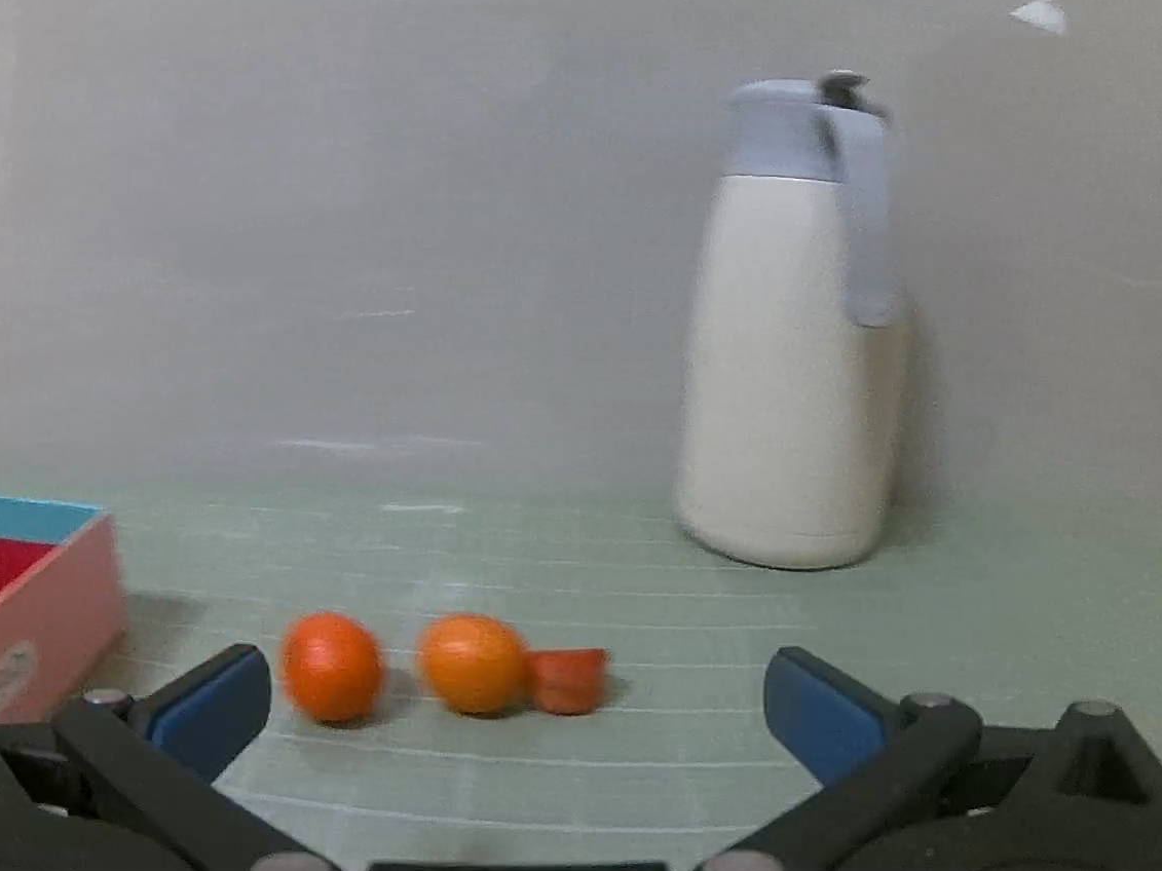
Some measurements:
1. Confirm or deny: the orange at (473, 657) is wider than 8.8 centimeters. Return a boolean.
false
